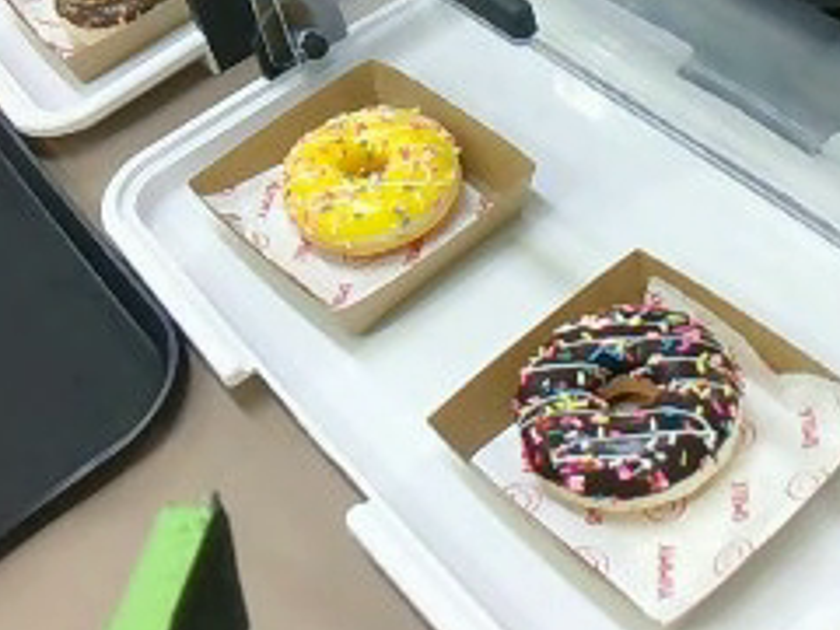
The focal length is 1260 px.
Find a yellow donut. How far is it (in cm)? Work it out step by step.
Location: (369, 176)
Edge pixels: (285, 183), (460, 183)
Size in the image = 460 − 285 = 175 px
True size ≈ 9.3 cm
Depth = focal length × true size ÷ size in the image = 1260 × 9.3 ÷ 175 = 67.0 cm
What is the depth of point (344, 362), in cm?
58.1
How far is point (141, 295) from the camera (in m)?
0.631
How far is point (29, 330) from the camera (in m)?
0.639
